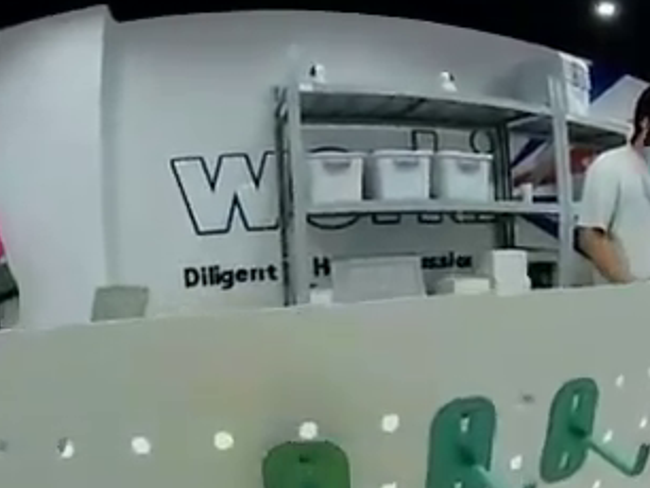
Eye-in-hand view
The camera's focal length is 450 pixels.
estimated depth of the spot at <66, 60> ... 2.05 metres
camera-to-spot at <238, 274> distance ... 2.55 metres
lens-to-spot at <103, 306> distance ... 2.02 metres
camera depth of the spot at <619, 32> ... 2.83 metres
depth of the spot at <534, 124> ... 2.62 metres
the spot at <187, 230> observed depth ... 2.48 metres
